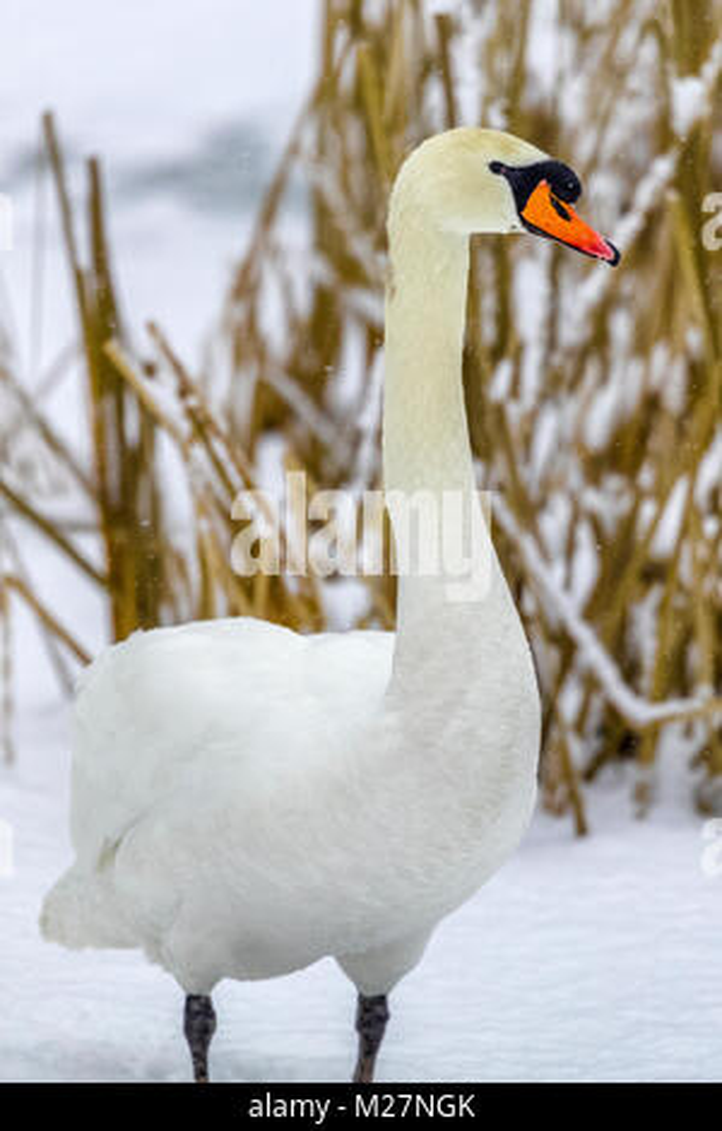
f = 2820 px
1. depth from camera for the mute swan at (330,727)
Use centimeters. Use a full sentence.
The depth of the mute swan at (330,727) is 244.4 centimeters.
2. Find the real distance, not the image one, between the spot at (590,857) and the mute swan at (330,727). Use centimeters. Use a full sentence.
The Euclidean distance from the spot at (590,857) to the mute swan at (330,727) measures 121.2 centimeters.
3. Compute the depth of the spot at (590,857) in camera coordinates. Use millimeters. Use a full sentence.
In camera coordinates, the spot at (590,857) has a depth of 3590 millimeters.
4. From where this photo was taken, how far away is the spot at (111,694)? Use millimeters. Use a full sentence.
From the lens, the spot at (111,694) is about 2702 millimeters away.
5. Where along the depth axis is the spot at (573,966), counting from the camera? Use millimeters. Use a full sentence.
From where the picture was taken, the spot at (573,966) is about 3220 millimeters away.
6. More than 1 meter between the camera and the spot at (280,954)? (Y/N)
Y.
